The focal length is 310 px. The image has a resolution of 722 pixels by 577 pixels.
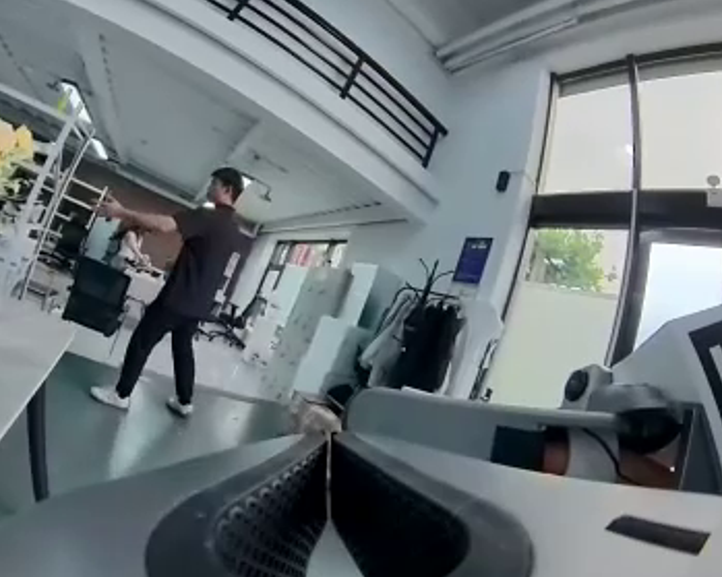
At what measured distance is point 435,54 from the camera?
12.473ft

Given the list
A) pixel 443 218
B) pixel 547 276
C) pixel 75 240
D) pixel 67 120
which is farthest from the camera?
pixel 75 240

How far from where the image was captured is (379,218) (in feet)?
13.844

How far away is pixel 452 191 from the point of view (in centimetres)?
346.0

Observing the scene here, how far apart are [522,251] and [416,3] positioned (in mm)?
3497

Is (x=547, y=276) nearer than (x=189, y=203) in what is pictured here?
Yes

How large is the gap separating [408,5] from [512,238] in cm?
334.1

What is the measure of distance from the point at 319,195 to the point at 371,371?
9.616 ft

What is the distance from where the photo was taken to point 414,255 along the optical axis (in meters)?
3.559

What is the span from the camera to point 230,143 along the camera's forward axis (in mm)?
3711

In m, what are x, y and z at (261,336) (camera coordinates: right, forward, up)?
(-1.716, 5.202, -0.837)

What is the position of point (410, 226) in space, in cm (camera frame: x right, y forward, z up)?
(61.5, 378.8, 76.1)

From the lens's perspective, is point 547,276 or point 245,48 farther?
point 547,276

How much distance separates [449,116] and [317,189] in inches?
83.79

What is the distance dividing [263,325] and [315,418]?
3.402 meters

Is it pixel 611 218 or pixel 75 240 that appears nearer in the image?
pixel 611 218

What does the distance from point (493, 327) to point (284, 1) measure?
3.653 m

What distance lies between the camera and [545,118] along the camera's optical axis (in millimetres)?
3000

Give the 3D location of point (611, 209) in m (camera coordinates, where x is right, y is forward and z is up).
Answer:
(2.164, 2.301, 0.658)

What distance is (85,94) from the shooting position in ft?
9.215

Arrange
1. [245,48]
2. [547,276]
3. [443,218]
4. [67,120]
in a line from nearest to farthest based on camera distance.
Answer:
[67,120] < [245,48] < [547,276] < [443,218]

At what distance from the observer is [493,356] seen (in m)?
2.695

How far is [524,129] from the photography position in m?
2.949
